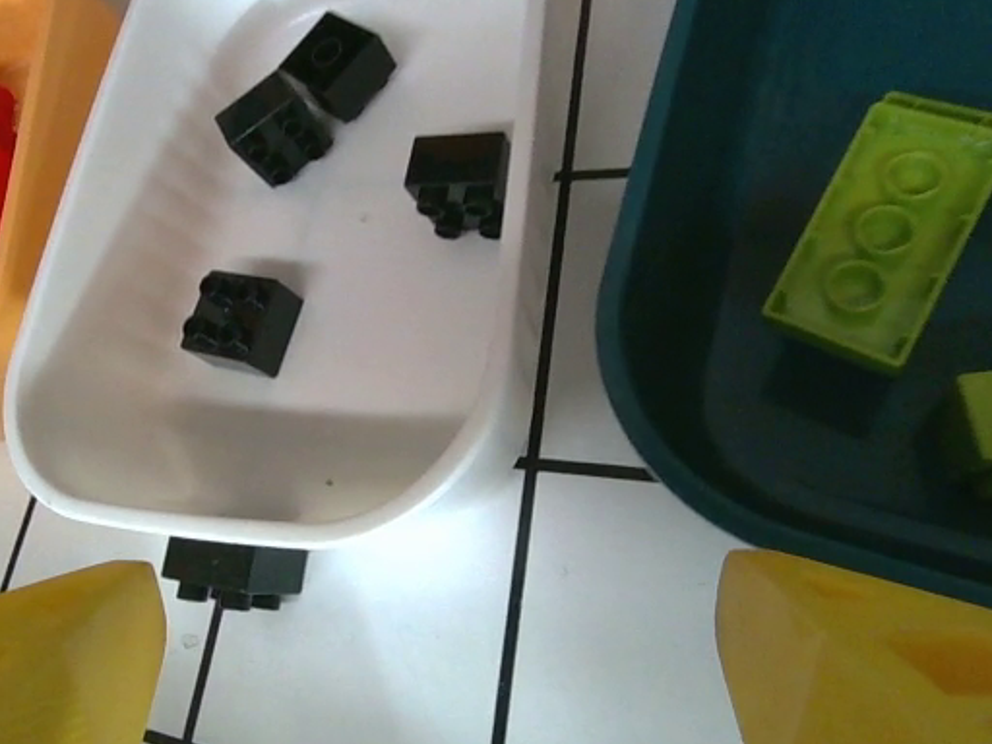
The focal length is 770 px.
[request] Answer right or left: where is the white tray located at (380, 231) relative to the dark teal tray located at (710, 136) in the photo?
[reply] left
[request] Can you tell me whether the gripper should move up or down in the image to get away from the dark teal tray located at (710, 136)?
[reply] down
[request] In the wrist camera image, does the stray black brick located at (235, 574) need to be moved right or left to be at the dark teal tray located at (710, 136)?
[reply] right
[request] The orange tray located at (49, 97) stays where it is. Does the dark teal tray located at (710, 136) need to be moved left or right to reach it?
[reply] left
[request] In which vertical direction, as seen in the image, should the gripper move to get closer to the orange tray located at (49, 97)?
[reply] up
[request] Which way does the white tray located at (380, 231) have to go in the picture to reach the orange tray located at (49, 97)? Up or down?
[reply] up
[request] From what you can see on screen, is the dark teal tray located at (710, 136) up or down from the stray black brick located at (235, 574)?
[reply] up
